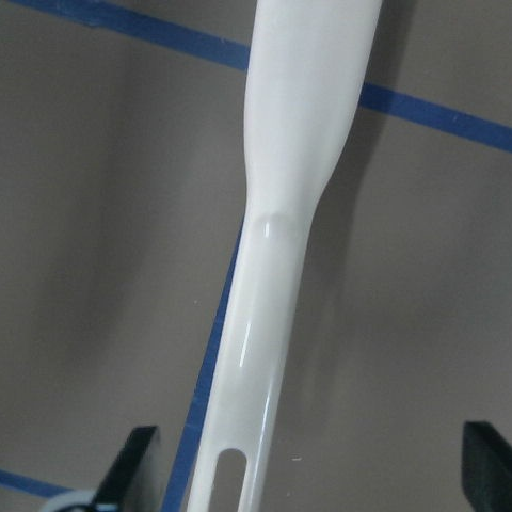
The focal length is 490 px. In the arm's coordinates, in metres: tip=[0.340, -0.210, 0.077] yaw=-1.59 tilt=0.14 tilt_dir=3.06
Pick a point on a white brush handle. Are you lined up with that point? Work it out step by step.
White brush handle: at (291, 213)
Going straight down, the gripper lands at: (298, 335)
Error right in the image ≈ -0.004 m
Error up in the image ≈ 0.070 m
Image right, in the arm's axes = (cos(yaw), sin(yaw)) = (cos(-1.59), sin(-1.59)) = (-0.019, -1.000)
Image up, in the arm's axes = (-sin(yaw), cos(yaw)) = (1.000, -0.019)
Move = error right * image right + error up * image up = -0.004 * (-0.019, -1.000) + 0.070 * (1.000, -0.019) = (0.070, 0.003) m
Target = tip + move = (0.340, -0.210) + (0.070, 0.003) = (0.410, -0.207) m
Length of the move = sqrt(0.070^2 + 0.003^2) = 0.070 m
Lined up (within 0.02 m)? 0.070 >= 0.02, so no
